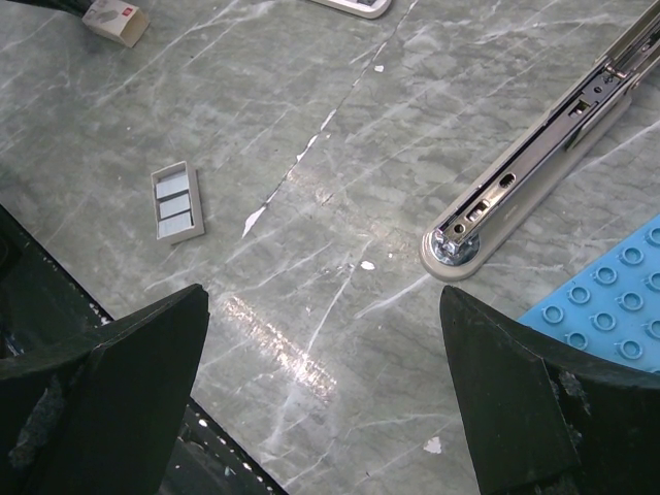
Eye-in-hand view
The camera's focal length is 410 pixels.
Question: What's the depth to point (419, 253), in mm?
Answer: ~246 millimetres.

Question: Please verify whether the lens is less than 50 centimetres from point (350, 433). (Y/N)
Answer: Y.

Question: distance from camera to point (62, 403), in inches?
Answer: ~3 inches.

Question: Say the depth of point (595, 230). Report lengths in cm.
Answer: ~22 centimetres.

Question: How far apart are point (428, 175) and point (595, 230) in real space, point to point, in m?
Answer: ~0.10 metres.

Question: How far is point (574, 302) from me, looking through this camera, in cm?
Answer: ~20 centimetres.

